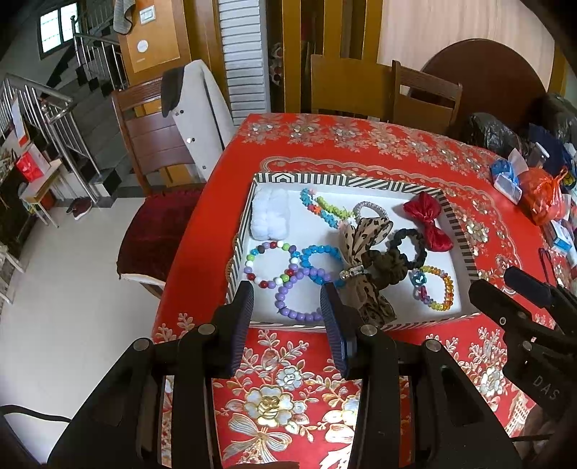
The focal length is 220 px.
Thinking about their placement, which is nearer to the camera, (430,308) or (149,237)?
(430,308)

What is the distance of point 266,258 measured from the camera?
11.26 inches

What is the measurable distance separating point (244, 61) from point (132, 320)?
1.416m

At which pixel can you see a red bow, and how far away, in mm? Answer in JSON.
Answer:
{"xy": [429, 220], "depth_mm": 298}

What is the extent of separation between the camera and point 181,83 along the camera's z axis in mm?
586

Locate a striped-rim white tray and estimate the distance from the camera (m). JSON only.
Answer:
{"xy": [346, 179], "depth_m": 0.332}

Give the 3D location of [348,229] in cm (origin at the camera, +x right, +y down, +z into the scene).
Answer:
(7.6, -0.8, 26.3)

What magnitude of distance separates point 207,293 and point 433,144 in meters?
0.658

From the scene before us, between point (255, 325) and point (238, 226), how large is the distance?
157 mm

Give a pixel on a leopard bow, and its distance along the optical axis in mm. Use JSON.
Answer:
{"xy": [359, 241], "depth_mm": 248}

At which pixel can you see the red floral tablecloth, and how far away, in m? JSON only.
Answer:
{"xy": [289, 390], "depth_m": 0.193}

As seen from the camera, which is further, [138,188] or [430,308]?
[138,188]

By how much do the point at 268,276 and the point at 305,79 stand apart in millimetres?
1001

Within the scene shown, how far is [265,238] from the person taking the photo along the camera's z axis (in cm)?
29.1

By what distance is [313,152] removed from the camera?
43.6 cm

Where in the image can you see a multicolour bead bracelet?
(269,265)

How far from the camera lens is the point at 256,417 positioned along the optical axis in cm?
17.3

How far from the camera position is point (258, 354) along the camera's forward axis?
0.712 ft

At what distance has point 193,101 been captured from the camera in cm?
64.3

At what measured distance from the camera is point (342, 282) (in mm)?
259

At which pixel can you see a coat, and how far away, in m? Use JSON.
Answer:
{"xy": [203, 114], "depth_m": 0.682}

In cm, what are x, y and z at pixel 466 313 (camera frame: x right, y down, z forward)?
(25.0, 10.7, 21.7)

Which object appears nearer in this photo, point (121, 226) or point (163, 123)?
point (163, 123)
